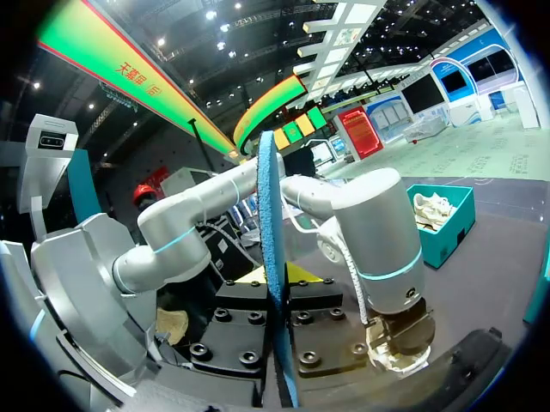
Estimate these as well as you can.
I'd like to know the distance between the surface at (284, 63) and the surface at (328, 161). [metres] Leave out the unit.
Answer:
4.749
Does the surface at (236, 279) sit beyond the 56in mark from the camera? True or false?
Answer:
true
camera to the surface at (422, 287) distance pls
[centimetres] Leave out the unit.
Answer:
16.6
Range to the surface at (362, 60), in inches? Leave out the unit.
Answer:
245.2
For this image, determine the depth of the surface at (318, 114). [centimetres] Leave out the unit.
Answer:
760.6
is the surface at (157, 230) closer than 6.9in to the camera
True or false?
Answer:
false
